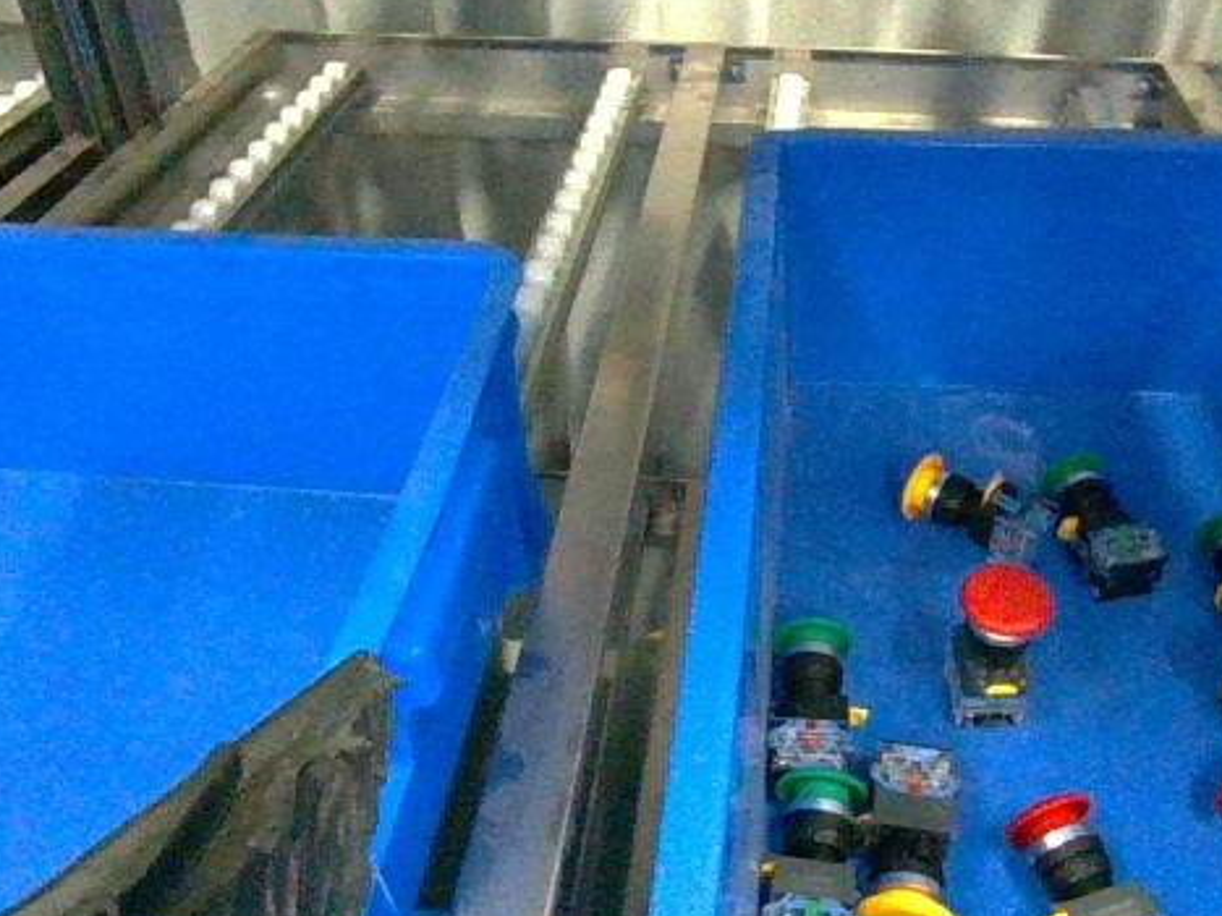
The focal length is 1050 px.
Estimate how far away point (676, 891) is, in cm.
26.0
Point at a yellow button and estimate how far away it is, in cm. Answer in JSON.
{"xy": [932, 490], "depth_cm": 59.2}
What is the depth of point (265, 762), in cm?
8.1
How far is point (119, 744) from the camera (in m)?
0.48
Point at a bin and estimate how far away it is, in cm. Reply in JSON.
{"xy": [733, 605], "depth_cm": 33.9}
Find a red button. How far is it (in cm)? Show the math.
Position in the image: (1006, 600)
Edge pixels: (961, 604), (1053, 604)
Apparent size = 1053 - 961 = 92 px
Physical size ≈ 4.2 cm
Distance from the camera = focal length · physical size / apparent size = 1050 · 4.2 / 92 = 47.9 cm
